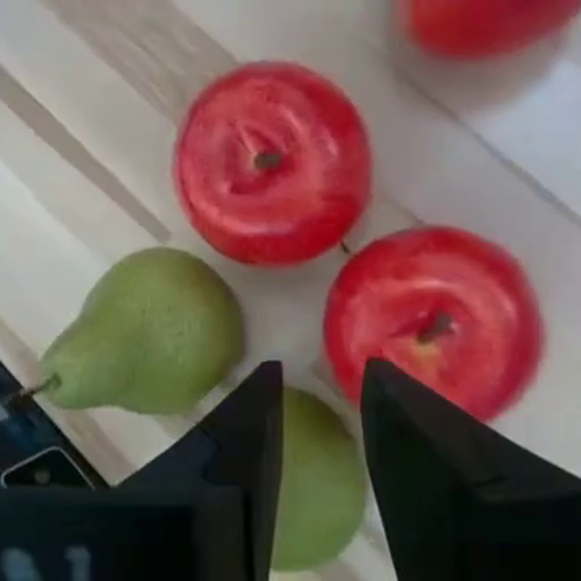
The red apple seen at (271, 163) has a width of 7.4 centimetres.
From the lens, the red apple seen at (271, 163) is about 18.8 centimetres away.
